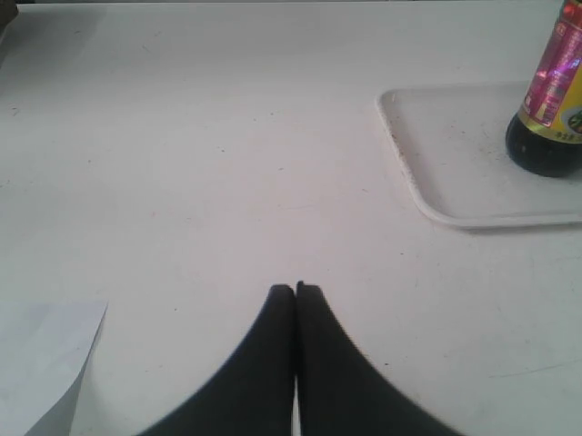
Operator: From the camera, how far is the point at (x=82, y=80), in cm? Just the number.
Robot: 49.2
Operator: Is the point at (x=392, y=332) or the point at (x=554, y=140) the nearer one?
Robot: point at (x=392, y=332)
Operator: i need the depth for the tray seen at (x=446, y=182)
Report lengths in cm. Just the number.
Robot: 36.7
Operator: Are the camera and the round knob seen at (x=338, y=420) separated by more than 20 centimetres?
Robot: round knob not visible
